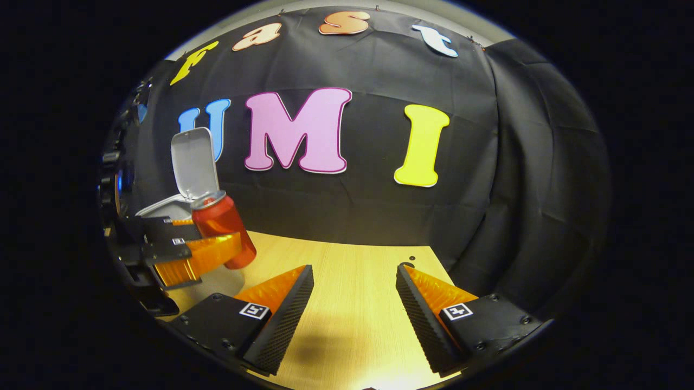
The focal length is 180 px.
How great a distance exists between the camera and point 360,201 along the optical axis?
0.571 meters

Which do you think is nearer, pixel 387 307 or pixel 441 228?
pixel 387 307

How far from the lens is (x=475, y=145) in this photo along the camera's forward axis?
0.486 m

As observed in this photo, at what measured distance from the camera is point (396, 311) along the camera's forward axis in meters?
0.343

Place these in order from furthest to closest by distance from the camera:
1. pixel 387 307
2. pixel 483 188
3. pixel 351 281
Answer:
pixel 483 188
pixel 351 281
pixel 387 307

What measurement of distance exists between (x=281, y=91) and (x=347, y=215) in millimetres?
528

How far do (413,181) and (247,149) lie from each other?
1.846 feet

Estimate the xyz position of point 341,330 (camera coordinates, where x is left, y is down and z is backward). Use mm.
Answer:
(17, 331, -281)

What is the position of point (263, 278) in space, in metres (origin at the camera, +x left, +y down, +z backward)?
(0.253, 0.263, -0.420)

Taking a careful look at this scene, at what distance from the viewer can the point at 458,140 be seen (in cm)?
48.0

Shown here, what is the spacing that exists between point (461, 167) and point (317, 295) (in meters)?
0.658

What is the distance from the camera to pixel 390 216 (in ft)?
1.966

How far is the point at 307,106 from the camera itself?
0.432 m

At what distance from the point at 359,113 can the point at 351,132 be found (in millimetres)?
71

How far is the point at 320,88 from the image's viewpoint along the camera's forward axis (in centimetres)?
41.1

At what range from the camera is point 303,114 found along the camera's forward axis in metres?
0.441

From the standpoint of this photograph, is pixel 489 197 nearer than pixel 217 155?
No
